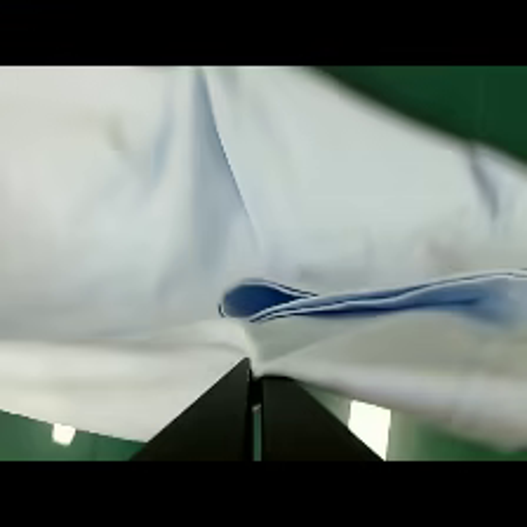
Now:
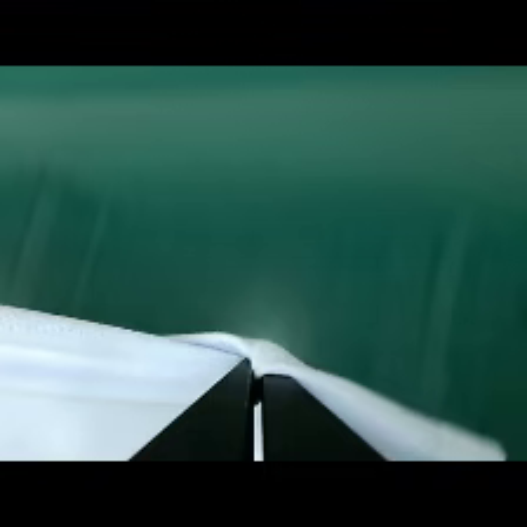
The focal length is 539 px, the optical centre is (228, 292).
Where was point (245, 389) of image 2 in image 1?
on the gripper
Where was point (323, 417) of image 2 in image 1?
on the gripper
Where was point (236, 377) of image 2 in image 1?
on the gripper
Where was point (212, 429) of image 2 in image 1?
on the gripper
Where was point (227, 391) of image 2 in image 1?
on the gripper
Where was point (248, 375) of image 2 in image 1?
on the gripper
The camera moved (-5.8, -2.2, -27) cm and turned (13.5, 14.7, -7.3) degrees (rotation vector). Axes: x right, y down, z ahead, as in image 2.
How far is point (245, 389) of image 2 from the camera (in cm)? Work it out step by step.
In image 1: it moves with the camera, so can't triangulate
Depth ≈ 14.0 cm
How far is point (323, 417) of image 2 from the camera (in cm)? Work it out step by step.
In image 1: it moves with the camera, so can't triangulate
Depth ≈ 12.1 cm
